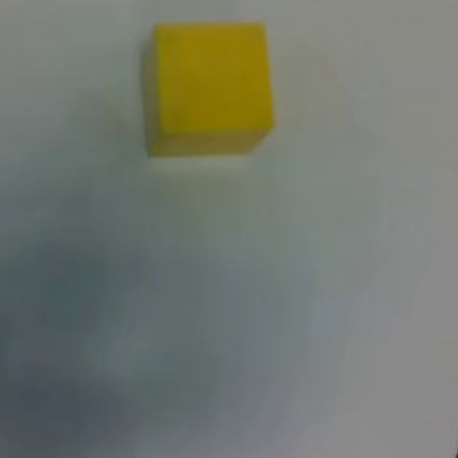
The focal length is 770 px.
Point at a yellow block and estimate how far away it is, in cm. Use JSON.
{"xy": [207, 85], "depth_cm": 24.9}
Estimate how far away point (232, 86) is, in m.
0.250
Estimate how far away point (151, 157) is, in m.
0.280
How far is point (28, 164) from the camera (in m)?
0.274
